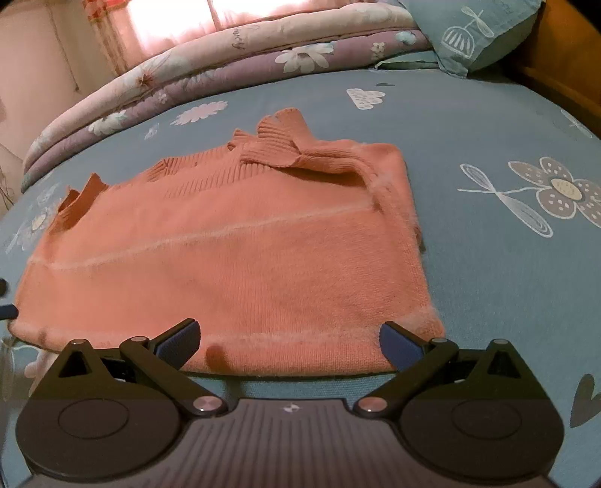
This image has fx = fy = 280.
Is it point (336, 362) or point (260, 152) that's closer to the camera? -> Point (336, 362).
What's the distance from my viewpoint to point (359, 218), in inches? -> 7.4 inches.
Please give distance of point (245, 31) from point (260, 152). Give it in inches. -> 25.0 inches.
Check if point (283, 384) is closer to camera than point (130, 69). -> Yes.
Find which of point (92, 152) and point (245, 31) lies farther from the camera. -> Point (92, 152).
